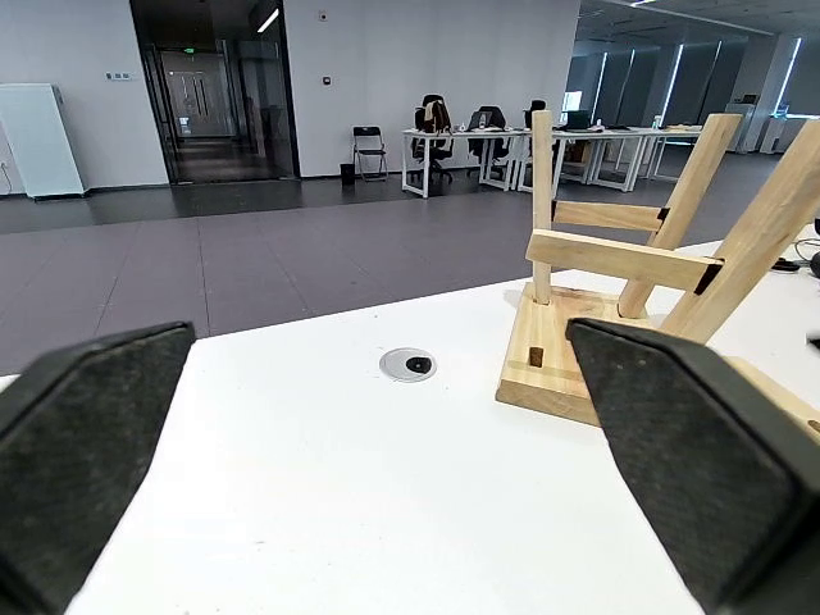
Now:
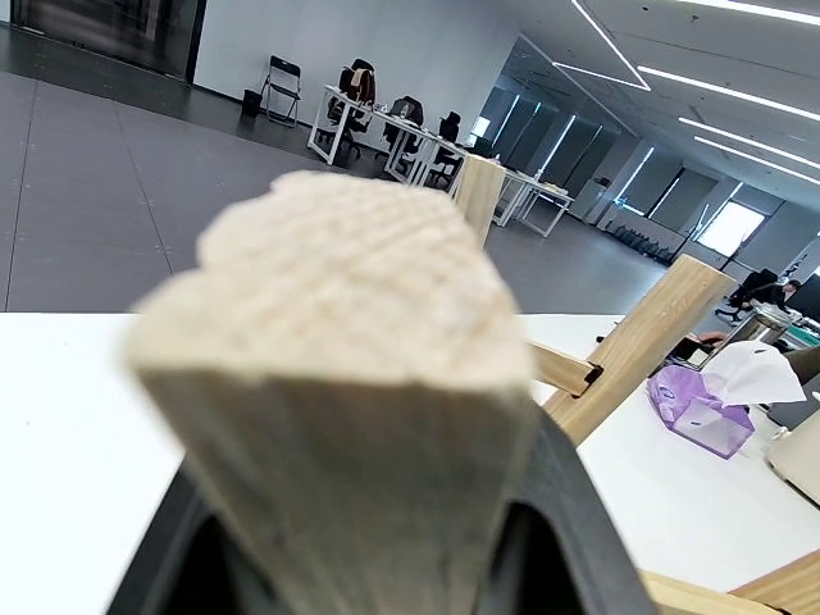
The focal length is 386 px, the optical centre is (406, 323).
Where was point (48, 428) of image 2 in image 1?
[247, 393]
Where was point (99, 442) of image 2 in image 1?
[277, 397]
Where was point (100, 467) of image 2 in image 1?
[280, 409]
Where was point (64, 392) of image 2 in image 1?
[253, 374]
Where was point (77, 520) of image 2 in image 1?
[271, 437]
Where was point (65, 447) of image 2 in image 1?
[259, 402]
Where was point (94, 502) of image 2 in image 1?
[279, 427]
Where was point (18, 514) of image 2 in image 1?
[238, 437]
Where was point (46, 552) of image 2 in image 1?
[256, 454]
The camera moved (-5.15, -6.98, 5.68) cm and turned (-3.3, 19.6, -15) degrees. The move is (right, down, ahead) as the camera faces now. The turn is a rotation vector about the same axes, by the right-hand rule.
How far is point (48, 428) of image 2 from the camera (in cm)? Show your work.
In image 1: (247, 393)
Lens distortion: small
Without the rotation = (247, 393) rotated by (3.3, -19.6, 15) degrees = (48, 311)
Parallax in y = 311 - 428 = -117 px
Pixels from centre = 311 - 323 = -12 px
Depth = (focal length · move down - pixels from centre · move ahead) / parallax = (386 · (-6.98) - (-12) · 5.68) / (-117) = (-2694.28 - (-68.16)) / (-117) = -2626.12 / (-117) = 22.4 cm
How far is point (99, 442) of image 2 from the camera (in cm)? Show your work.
In image 1: (277, 397)
Lens distortion: small
Without the rotation = (277, 397) rotated by (3.3, -19.6, 15) degrees = (91, 325)
Parallax in y = 325 - 442 = -117 px
Pixels from centre = 325 - 323 = 2 px
Depth = (focal length · move down - pixels from centre · move ahead) / parallax = (386 · (-6.98) - 2 · 5.68) / (-117) = (-2694.28 - 11.36) / (-117) = -2705.64 / (-117) = 23.1 cm
